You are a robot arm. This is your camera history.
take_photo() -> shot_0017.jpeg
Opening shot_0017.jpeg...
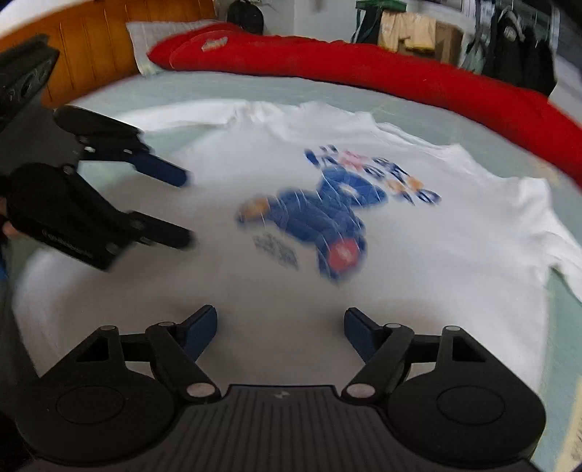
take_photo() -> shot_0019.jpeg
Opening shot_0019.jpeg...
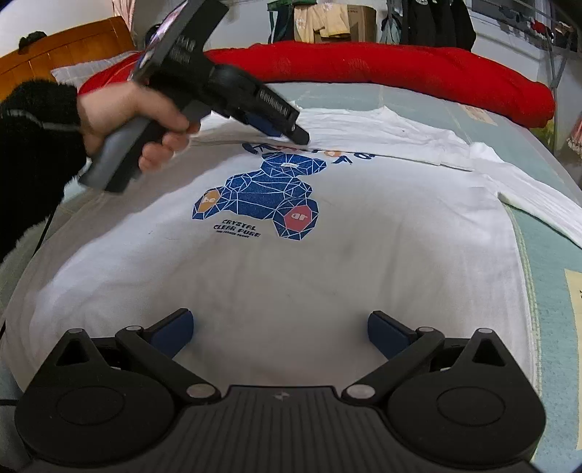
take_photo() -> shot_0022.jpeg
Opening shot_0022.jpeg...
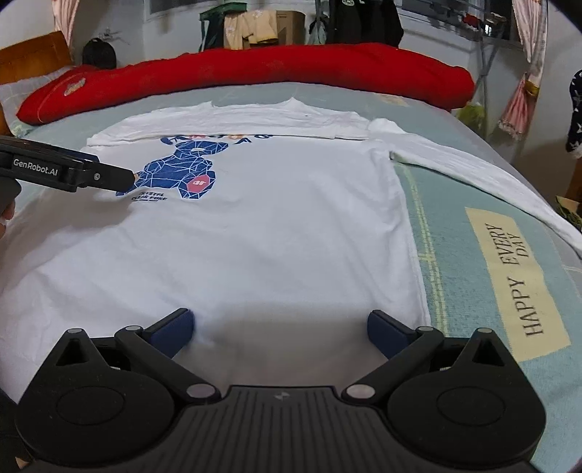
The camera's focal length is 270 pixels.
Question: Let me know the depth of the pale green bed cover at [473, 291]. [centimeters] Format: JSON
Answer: {"result_cm": 14.9}

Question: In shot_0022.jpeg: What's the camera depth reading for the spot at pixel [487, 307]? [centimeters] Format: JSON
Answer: {"result_cm": 14.0}

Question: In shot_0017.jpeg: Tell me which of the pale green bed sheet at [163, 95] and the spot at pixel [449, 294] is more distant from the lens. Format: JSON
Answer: {"result": "pale green bed sheet at [163, 95]"}

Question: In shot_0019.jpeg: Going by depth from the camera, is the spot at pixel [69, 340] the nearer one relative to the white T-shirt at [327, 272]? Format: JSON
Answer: {"result": true}

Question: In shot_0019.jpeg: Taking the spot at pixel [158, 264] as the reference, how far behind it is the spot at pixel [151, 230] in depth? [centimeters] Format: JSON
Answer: {"result_cm": 2.7}

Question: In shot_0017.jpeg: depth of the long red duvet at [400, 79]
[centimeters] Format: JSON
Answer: {"result_cm": 51.4}

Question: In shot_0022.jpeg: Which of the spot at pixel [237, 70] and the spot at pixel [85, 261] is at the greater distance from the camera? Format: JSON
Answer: {"result": "spot at pixel [237, 70]"}

